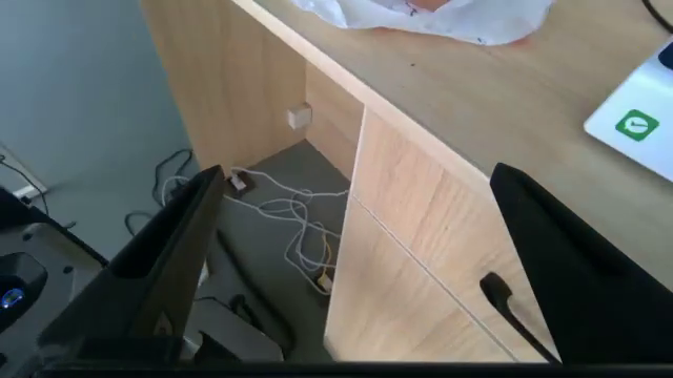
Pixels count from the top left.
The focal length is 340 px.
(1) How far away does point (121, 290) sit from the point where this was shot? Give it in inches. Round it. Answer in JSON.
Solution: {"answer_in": 3}
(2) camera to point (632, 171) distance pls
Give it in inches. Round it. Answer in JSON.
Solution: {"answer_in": 9}
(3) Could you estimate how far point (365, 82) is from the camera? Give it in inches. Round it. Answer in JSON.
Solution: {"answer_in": 11}
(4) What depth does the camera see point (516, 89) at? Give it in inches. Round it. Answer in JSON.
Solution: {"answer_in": 11}
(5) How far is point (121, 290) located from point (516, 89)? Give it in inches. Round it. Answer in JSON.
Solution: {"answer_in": 12}
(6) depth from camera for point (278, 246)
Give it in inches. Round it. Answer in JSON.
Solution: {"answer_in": 49}
